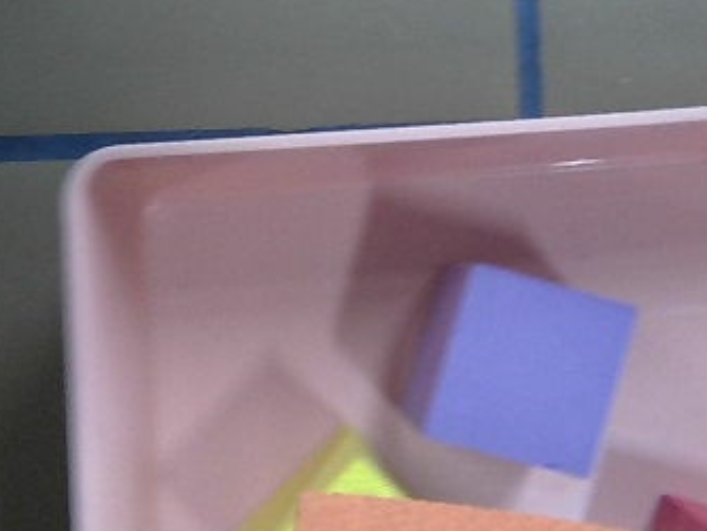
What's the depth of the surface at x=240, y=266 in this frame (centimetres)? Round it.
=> It's 38 cm away.
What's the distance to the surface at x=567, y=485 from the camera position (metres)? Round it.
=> Around 0.40 m.
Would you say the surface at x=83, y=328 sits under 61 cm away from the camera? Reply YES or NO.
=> YES
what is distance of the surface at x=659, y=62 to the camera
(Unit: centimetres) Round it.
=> 40 cm from the camera.
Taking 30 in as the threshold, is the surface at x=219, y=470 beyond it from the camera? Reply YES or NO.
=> NO
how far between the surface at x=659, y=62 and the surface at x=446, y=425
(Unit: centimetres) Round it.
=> Around 18 cm.
